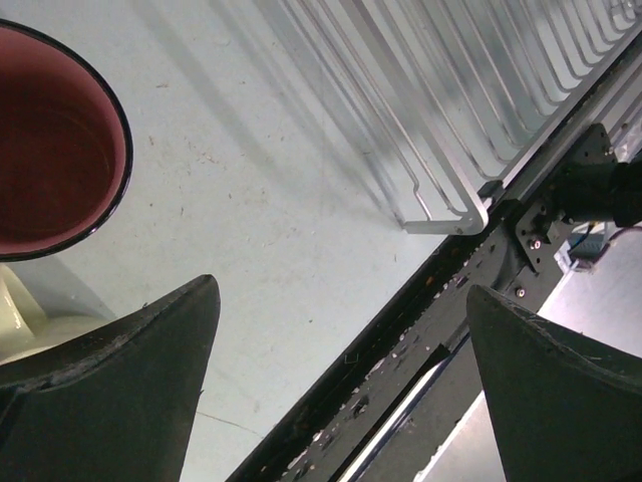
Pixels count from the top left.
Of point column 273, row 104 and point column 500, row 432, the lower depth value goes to point column 500, row 432.
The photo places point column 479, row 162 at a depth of 42.3 cm.
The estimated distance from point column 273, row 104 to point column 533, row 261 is 31.9 cm.
